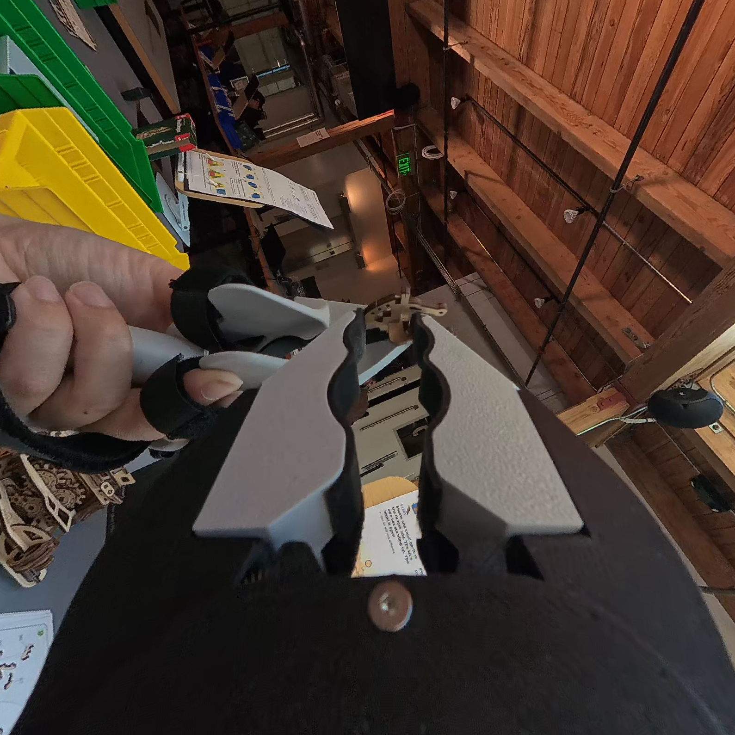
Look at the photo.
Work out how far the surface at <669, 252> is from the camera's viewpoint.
around 2494 mm
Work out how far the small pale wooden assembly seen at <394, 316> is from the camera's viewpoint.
around 146 mm
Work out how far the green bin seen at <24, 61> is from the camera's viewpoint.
around 626 mm
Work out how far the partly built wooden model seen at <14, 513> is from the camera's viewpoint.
around 329 mm
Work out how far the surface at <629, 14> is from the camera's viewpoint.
around 2074 mm
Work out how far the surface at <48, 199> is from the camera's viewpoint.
around 432 mm
